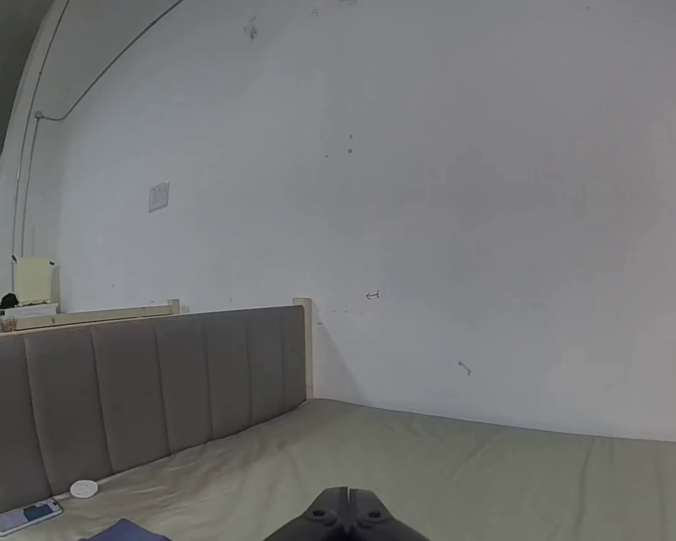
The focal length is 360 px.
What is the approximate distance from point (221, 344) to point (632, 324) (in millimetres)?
1208

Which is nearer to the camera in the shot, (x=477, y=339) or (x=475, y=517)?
(x=475, y=517)

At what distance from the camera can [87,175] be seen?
280.6 cm

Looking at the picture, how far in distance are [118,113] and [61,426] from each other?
2.88 m

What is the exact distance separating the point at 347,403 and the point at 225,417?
0.48 m

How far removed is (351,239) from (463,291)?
449 millimetres

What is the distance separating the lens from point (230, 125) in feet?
5.61

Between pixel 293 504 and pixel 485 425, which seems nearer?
pixel 293 504

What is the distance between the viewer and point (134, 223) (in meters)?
2.17

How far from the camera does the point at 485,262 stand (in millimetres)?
1061

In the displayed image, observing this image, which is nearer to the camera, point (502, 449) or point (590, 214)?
point (502, 449)

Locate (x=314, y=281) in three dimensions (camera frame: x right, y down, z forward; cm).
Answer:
(-9.1, 4.2, 138.9)

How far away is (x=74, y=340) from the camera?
2.009ft

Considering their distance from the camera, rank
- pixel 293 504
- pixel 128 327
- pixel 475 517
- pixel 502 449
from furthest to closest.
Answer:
pixel 502 449 → pixel 128 327 → pixel 293 504 → pixel 475 517

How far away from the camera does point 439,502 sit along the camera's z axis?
0.56 meters

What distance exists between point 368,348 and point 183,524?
88.3 cm

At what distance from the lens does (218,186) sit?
1.72 metres

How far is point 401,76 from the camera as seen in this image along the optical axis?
124.3cm

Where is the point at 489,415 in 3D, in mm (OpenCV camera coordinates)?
(491, 446, 1009)

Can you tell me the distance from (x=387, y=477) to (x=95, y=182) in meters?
3.24

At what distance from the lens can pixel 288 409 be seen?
120.4cm

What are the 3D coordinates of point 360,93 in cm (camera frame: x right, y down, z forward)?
(8.4, -70.5, 132.9)

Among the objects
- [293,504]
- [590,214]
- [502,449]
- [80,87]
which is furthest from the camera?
[80,87]
